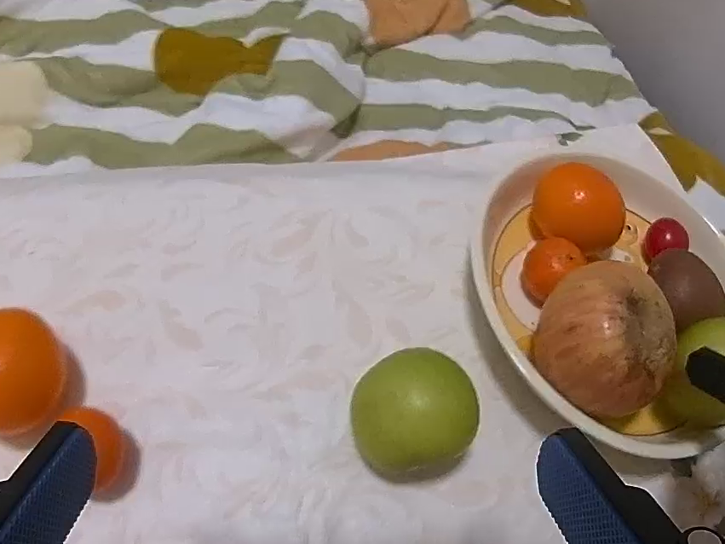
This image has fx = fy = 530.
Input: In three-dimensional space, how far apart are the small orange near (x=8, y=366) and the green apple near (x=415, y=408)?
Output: 168mm
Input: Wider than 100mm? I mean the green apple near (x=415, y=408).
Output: No
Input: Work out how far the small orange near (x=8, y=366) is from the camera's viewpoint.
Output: 191mm
